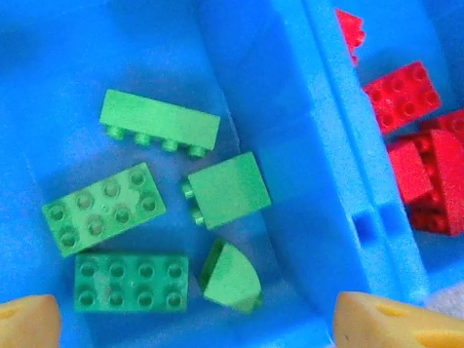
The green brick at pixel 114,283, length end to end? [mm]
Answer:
63 millimeters
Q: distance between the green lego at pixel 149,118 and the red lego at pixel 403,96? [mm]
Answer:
156 millimeters
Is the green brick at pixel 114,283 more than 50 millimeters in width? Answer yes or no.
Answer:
no
